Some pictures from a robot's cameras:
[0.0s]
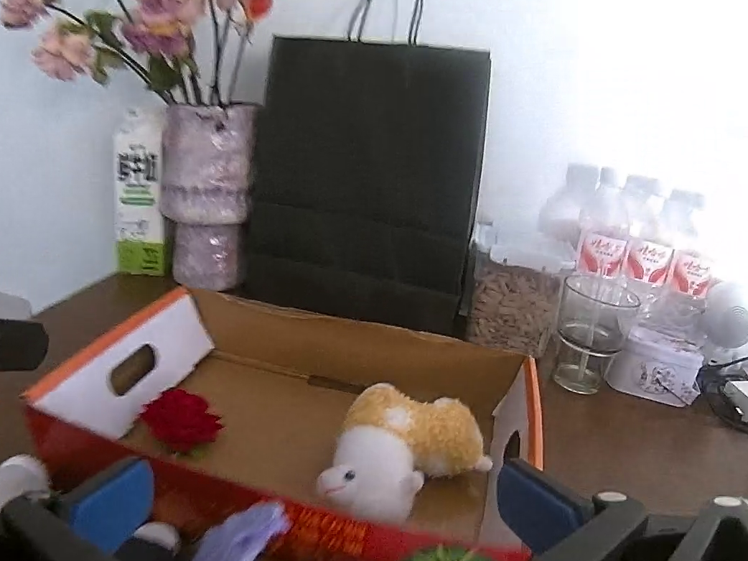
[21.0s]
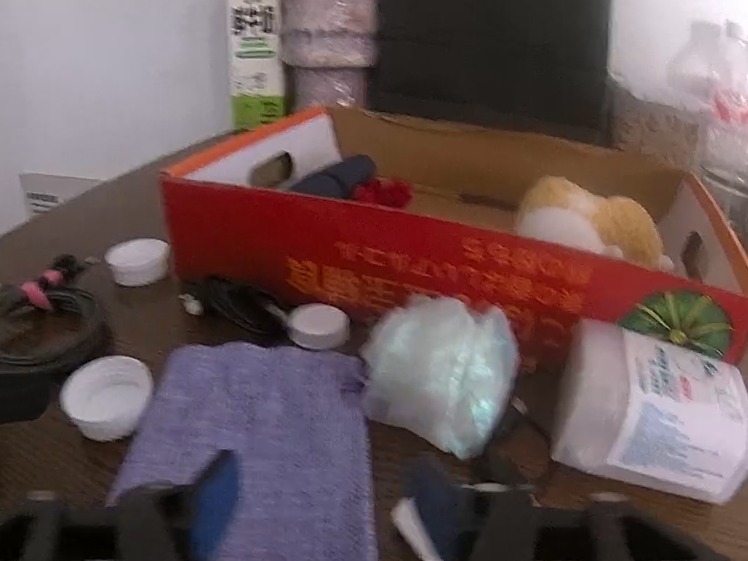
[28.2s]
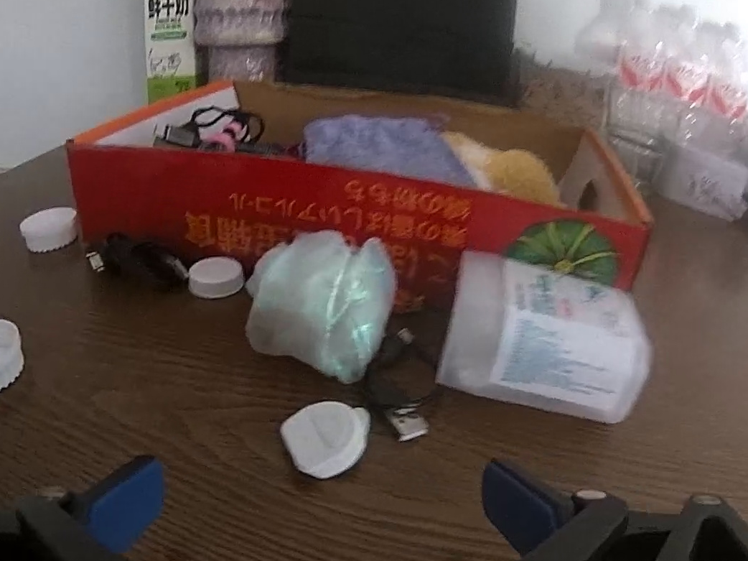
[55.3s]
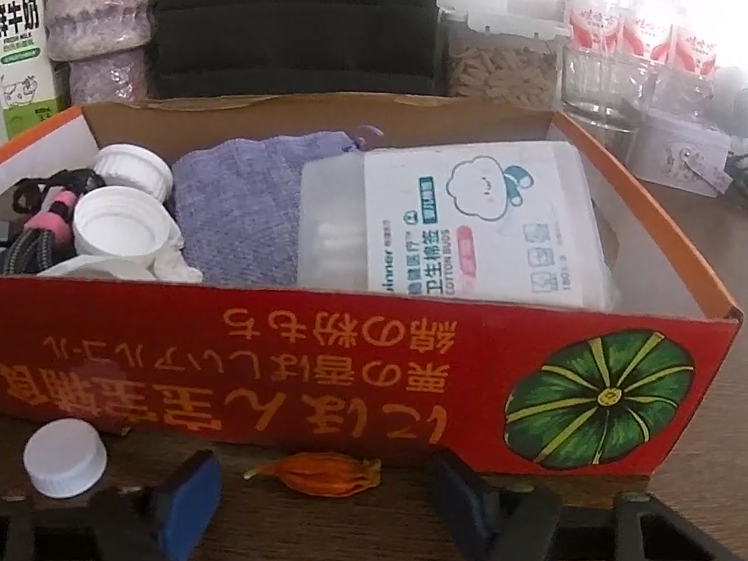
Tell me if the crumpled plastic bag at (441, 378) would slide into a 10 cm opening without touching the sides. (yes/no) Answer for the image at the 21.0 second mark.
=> yes
